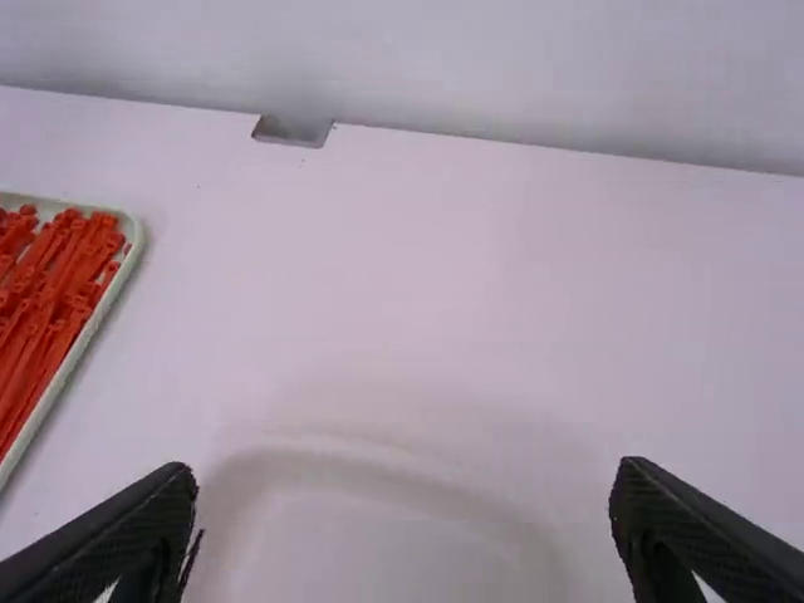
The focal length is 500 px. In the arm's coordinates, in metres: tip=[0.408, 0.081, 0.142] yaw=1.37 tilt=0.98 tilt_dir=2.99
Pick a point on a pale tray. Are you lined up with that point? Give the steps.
Pale tray: pixel (89, 322)
Where the gripper would land if lowered vertically: (432, 553)
Gap right in the picture ≈ -0.217 m
Gap up in the picture ≈ 0.132 m
Picture right, in the arm's axes = (cos(yaw), sin(yaw)) = (cos(1.37), sin(1.37)) = (0.199, 0.980)
Picture up, in the arm's axes = (-sin(yaw), cos(yaw)) = (-0.980, 0.199)
Move = gap right · picture right + gap up · picture up = -0.217 · (0.199, 0.980) + 0.132 · (-0.980, 0.199) = (-0.173, -0.186) m
New position = tip + move = (0.408, 0.081) + (-0.173, -0.186) = (0.235, -0.105) m
Length of the move = √((-0.173)² + (-0.186)²) = 0.254 m
Lined up (within 0.02 m)? 0.254 ≥ 0.02, so no
